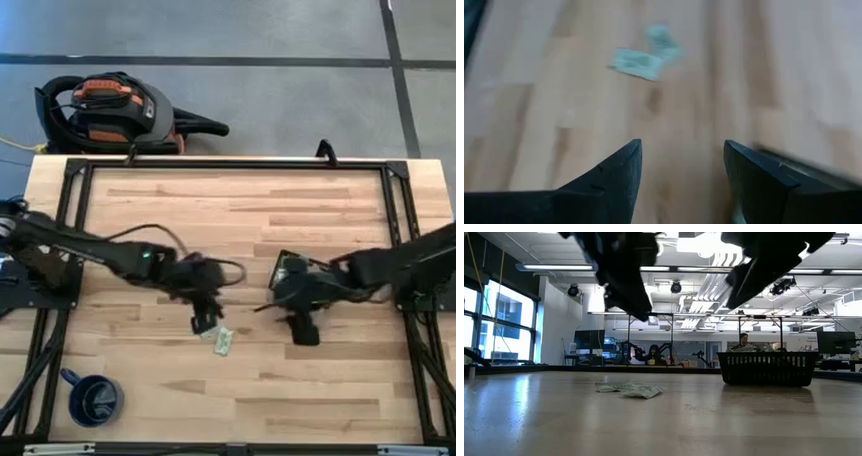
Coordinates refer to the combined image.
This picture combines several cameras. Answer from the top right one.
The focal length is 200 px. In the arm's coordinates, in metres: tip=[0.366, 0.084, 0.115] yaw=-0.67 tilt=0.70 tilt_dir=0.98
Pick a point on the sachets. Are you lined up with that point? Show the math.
Sachets: at (641, 56)
Spot straight below the gripper: (684, 166)
Offset right in the image ≈ -0.052 m
Offset up in the image ≈ 0.138 m
Image right, in the arm's axes = (cos(yaw), sin(yaw)) = (cos(-0.67), sin(-0.67)) = (0.784, -0.621)
Image up, in the arm's axes = (-sin(yaw), cos(yaw)) = (0.621, 0.784)
Move = offset right × image right + offset up × image up = -0.052 × (0.784, -0.621) + 0.138 × (0.621, 0.784) = (0.045, 0.140) m
Target = tip + move = (0.366, 0.084) + (0.045, 0.140) = (0.411, 0.224) m
Distance to move = √(0.045² + 0.140²) = 0.147 m
Lined up (within 0.02 m)? 0.147 ≥ 0.02, so no
